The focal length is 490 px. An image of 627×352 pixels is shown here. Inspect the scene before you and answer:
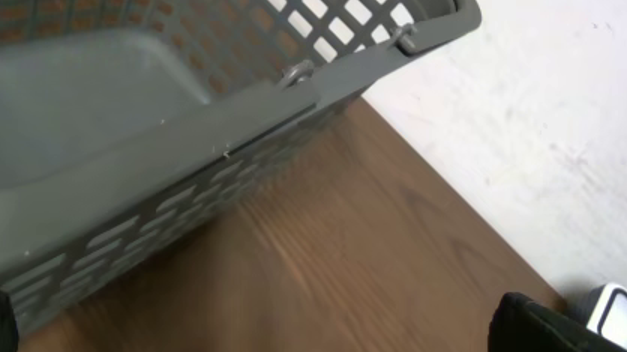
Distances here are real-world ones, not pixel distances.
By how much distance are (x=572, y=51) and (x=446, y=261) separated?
0.30m

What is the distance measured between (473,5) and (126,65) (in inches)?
12.81

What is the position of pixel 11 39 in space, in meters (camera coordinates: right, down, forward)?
(-0.269, -0.121, 0.396)

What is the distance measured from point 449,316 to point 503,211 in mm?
221

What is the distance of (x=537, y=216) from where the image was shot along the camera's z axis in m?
0.71

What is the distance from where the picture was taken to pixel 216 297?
41.9 centimetres

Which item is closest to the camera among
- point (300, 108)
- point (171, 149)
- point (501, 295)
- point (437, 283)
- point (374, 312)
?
point (171, 149)

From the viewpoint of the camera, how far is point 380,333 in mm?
502

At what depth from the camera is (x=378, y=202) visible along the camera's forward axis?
2.054ft

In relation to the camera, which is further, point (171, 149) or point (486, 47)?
point (486, 47)

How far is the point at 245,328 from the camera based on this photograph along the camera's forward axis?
1.372ft

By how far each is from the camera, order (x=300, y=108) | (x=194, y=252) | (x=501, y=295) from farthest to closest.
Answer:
(x=501, y=295), (x=194, y=252), (x=300, y=108)

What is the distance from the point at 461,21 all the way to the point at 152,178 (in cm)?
25.3

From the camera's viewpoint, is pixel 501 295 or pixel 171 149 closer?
pixel 171 149

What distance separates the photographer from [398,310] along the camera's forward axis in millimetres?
535

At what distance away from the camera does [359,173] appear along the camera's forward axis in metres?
0.64

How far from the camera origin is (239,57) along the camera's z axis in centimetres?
46.9

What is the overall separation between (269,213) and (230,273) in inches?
3.53

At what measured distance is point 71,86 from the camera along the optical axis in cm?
42.1

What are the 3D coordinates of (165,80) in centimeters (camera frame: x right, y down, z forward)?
(-15.5, -10.1, 49.2)

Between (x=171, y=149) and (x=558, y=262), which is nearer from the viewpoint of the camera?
(x=171, y=149)

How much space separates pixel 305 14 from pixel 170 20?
0.540 ft

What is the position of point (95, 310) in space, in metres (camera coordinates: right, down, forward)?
(-0.164, 0.101, 0.353)
